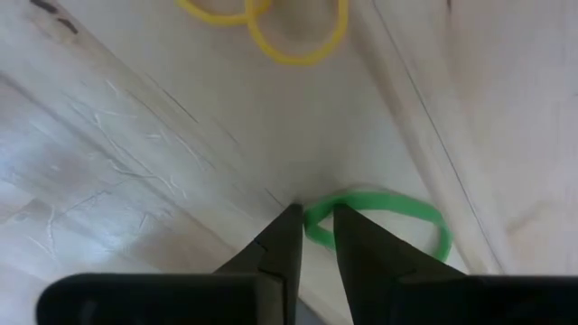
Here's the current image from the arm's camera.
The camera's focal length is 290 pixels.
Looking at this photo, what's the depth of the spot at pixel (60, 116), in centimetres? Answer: 7.6 centimetres.
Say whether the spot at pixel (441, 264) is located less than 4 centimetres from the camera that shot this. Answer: No.
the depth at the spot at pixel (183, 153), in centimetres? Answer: 8.6 centimetres.
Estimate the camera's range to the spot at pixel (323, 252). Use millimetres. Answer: 117 millimetres.
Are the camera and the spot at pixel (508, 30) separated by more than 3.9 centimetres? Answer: Yes.
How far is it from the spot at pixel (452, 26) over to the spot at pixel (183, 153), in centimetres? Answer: 7.8 centimetres.
